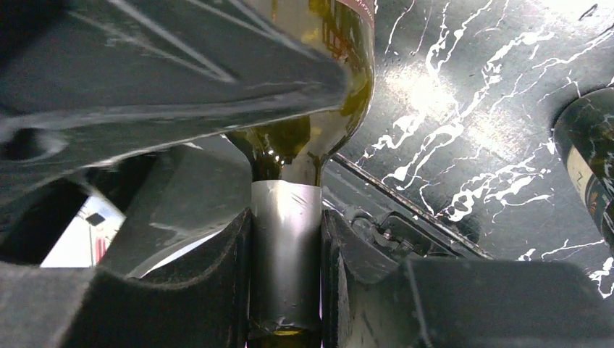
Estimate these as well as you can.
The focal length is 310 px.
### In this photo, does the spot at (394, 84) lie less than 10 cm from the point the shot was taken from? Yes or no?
no

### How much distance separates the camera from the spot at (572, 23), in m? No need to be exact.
approximately 0.25 m

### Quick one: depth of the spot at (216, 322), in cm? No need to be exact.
approximately 8 cm

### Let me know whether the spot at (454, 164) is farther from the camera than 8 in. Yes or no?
yes

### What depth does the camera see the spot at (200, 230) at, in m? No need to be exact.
approximately 0.16 m

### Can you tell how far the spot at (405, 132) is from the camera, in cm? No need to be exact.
approximately 35 cm

